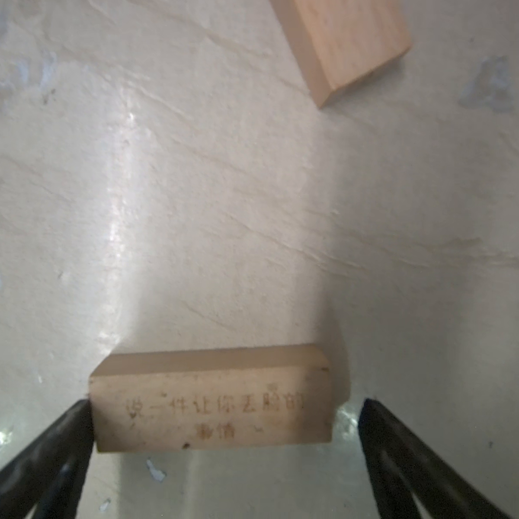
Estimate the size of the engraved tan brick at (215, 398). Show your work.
True span ≈ 7.5 cm
Edge pixels: (91, 405), (334, 393)
Span in the image = √((334 − 91)² + (405 − 393)²) = 243 px
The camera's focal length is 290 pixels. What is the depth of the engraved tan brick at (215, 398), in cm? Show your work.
Distance = focal length × true span ÷ span in the image = 290 × 7.5 ÷ 243 = 9.0 cm
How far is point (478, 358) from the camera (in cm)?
10.3
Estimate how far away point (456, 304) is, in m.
0.101
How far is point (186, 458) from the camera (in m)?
0.109
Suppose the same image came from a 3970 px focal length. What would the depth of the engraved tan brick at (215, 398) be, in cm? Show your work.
Distance = focal length × true span ÷ span in the image = 3970 × 7.5 ÷ 243 = 122.5 cm
